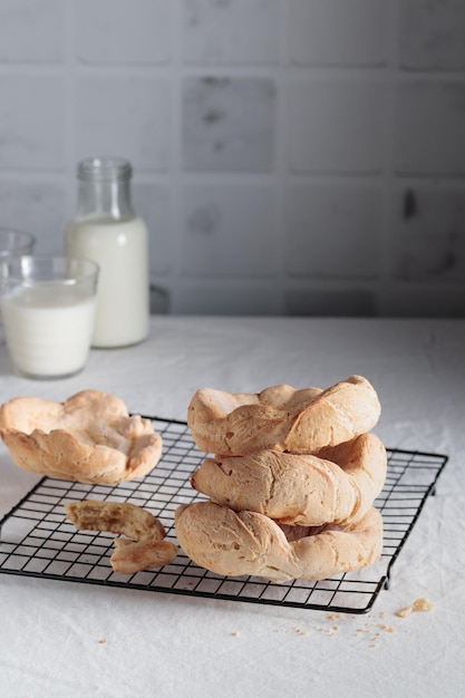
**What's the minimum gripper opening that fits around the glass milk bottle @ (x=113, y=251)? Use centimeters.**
5.8 cm

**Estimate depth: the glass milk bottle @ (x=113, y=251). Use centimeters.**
128.4 cm

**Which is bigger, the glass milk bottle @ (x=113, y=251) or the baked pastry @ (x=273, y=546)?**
the glass milk bottle

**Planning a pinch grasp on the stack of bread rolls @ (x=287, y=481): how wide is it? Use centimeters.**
12.6 cm

